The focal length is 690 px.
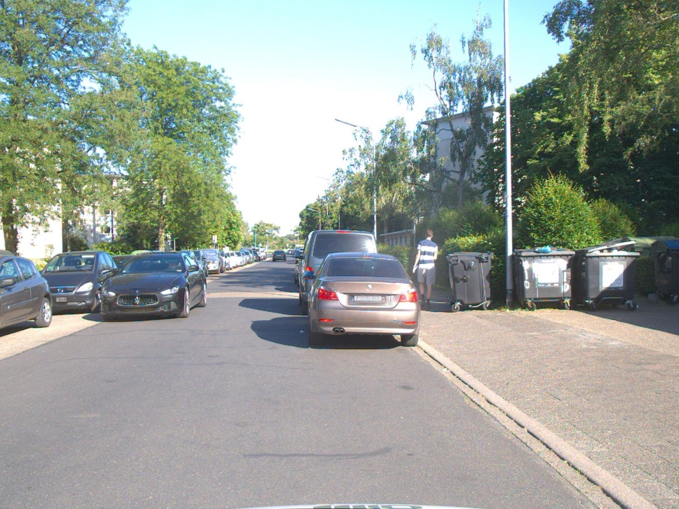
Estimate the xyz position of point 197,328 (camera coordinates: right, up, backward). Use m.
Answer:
(-2.73, -1.36, -13.17)

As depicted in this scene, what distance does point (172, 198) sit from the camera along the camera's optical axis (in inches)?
2751

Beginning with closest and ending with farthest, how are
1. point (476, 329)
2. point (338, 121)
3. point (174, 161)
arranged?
point (476, 329) → point (338, 121) → point (174, 161)

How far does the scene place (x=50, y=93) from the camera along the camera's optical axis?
32.3 m

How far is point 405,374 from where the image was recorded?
28.1 feet

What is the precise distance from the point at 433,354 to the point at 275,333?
11.4ft

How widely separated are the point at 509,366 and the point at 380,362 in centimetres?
174

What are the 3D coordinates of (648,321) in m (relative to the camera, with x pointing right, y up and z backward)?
(5.71, -1.18, -12.73)

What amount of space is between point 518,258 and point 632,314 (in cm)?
268

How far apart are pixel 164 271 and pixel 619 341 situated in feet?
32.6

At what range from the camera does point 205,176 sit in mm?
68882

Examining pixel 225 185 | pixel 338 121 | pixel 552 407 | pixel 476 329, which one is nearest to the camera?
pixel 552 407

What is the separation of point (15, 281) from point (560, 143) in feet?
143

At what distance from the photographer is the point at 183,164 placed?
7318 cm

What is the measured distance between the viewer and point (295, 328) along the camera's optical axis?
13263mm

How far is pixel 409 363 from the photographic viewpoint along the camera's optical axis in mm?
9414

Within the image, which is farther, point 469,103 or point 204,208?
point 204,208

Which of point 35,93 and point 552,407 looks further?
point 35,93

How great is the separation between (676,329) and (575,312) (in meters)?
3.12

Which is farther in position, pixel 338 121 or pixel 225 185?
pixel 225 185

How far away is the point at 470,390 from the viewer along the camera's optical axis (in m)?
7.68

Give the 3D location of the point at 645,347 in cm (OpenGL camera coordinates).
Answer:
(429, -124, -966)

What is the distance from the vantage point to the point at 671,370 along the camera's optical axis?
8.04m
